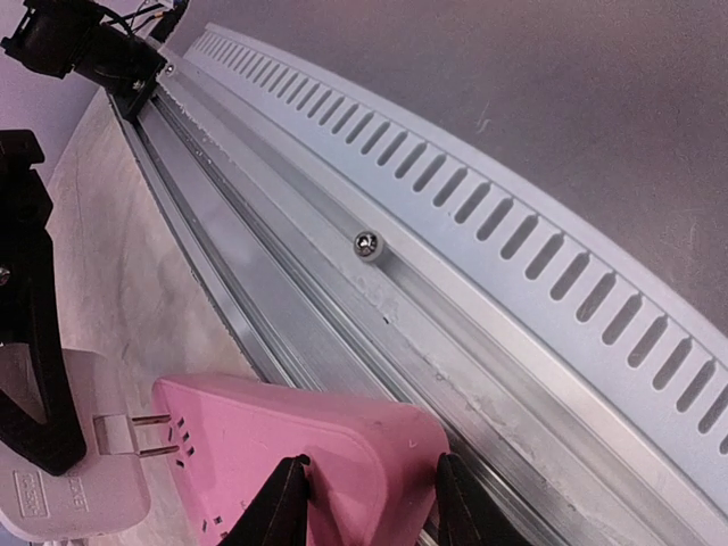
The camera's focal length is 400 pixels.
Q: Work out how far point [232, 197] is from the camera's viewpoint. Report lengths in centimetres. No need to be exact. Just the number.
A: 21
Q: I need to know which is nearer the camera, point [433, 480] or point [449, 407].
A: point [433, 480]
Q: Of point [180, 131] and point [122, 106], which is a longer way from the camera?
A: point [122, 106]
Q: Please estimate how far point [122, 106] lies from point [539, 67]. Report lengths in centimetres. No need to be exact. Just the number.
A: 37
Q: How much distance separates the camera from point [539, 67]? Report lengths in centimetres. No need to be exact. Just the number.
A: 13
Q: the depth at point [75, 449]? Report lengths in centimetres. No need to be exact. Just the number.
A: 9
